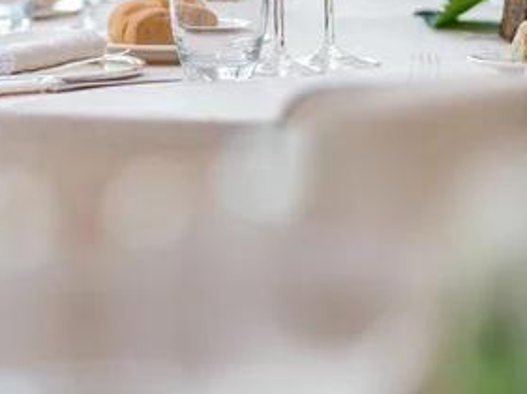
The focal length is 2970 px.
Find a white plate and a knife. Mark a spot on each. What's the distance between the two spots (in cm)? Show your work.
White plate: at (149, 53), depth ≈ 241.4 cm
Knife: at (40, 87), depth ≈ 224.0 cm
Gap in the image plane ≈ 8.7 cm
Depth gap = 241.4 − 224.0 = 17.4 cm
Straight-line distance = √(gap in the image plane² + depth gap²) = √(8.7² + 17.4²) = 19.5 cm
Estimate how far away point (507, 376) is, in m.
1.531
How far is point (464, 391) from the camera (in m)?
1.557
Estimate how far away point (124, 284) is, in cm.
164.0
